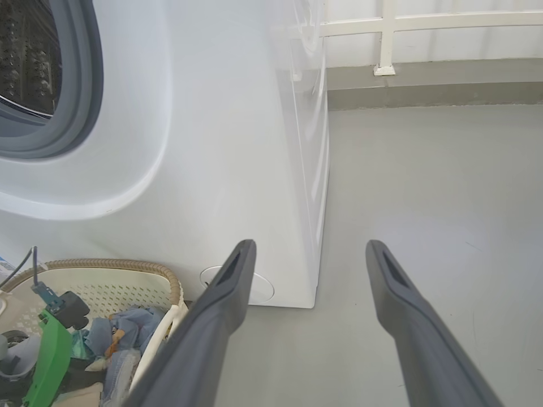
The spot at (494, 19) vs the spot at (398, 63): is the first one nearer the camera?
Yep
From the camera, how far is the spot at (533, 304)? (in cm)
35.6 cm
Relative to the spot at (256, 64), how far back does the spot at (500, 27) sit? (in cm)
61.1 cm
Give me the depth of the spot at (354, 42). (in cm)
88.3 cm
what depth is the spot at (144, 190) at
(in cm)
28.8 cm
Could you work out the distance between the spot at (144, 190) and the spot at (494, 19)? (in cm)
101.5 cm
Please determine how far apart the spot at (256, 64) and the spot at (500, 27) are. (in cm)
106.8 cm
